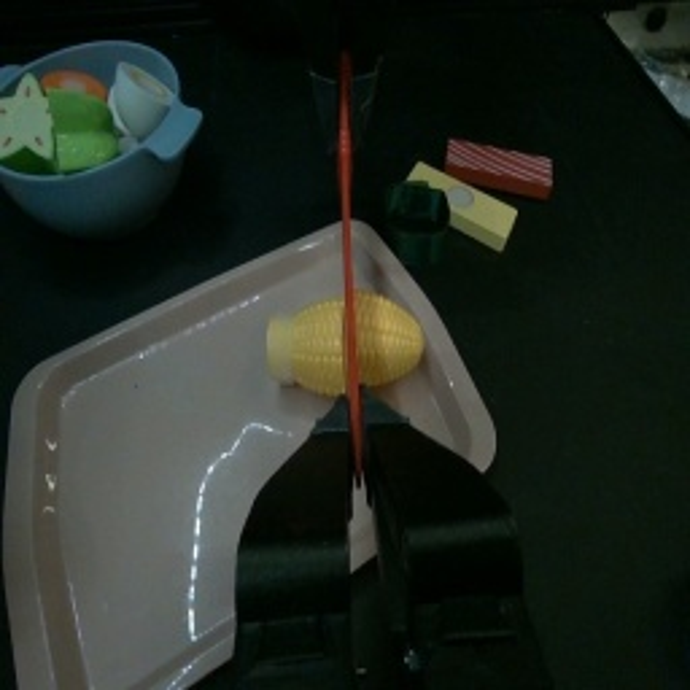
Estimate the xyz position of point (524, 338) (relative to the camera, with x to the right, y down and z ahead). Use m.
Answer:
(0.091, -0.004, 0.217)

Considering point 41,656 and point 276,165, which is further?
point 276,165

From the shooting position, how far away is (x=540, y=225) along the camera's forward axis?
0.254 m

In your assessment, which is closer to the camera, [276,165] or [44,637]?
[44,637]

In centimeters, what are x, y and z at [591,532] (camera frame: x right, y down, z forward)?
(10.2, 5.7, 17.3)

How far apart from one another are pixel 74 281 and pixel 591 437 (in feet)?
0.896

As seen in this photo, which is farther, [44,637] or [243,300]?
[243,300]

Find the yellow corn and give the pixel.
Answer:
(319, 343)

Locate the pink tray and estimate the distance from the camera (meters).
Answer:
(152, 473), 0.184 meters

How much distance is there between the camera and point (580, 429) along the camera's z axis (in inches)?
7.64

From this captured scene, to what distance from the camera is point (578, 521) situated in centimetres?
17.5

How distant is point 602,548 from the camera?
17.1 centimetres

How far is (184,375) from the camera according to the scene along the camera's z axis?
0.671 ft

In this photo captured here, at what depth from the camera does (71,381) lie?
0.199 meters

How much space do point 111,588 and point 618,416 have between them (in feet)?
0.746

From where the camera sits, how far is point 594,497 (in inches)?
7.09

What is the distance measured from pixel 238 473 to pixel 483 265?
0.513 feet

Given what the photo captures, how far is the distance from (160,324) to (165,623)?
0.103 metres

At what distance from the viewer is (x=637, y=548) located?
0.172 m
